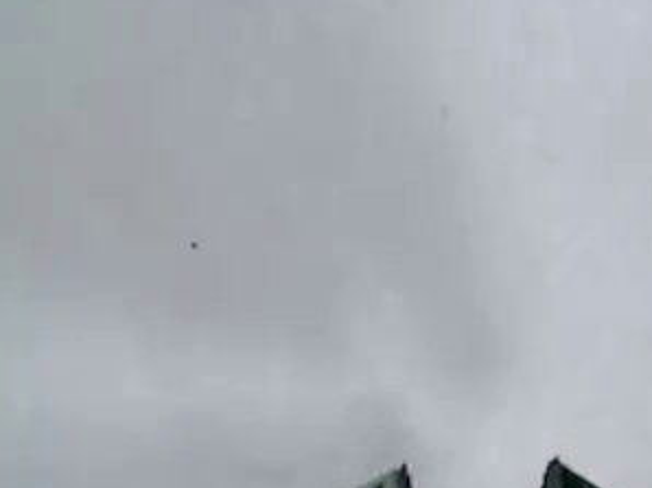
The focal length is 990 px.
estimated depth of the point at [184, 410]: 162mm
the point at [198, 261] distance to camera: 156mm
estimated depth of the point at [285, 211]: 154mm
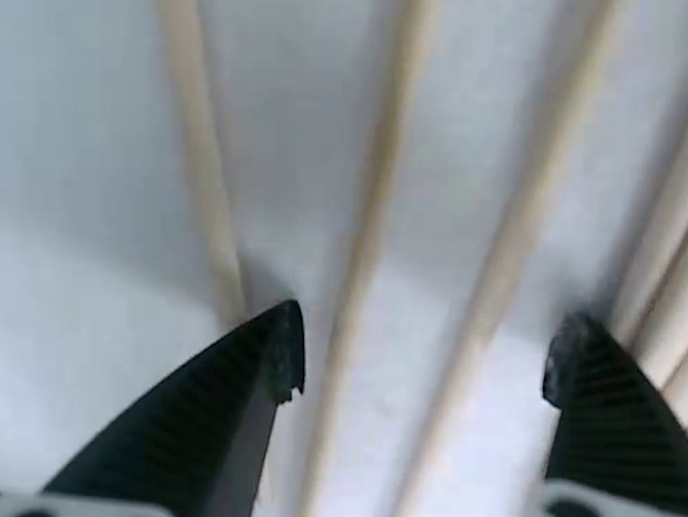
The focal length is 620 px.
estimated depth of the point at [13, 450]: 178mm
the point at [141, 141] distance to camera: 121mm
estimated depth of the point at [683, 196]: 117mm
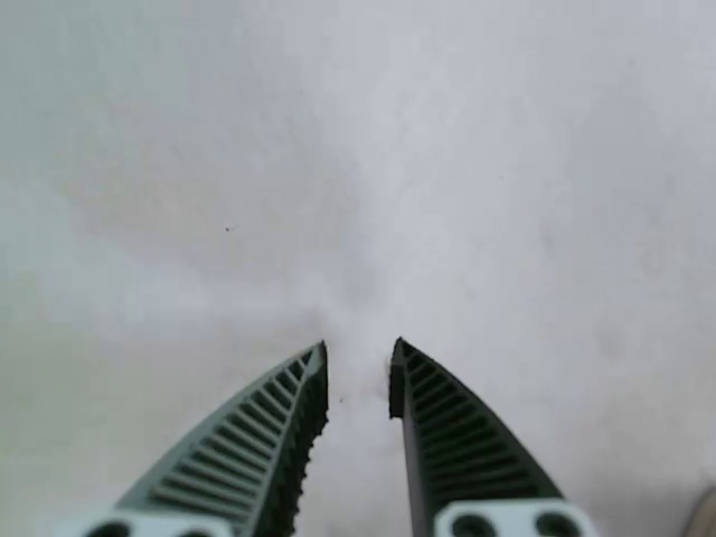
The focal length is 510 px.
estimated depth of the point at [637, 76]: 146mm
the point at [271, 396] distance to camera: 106mm
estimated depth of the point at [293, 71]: 141mm
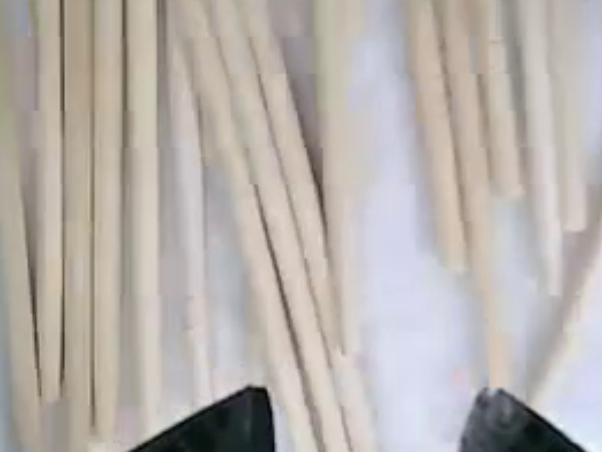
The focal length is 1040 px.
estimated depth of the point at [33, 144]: 226mm
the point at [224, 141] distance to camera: 230mm
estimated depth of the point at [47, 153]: 227mm
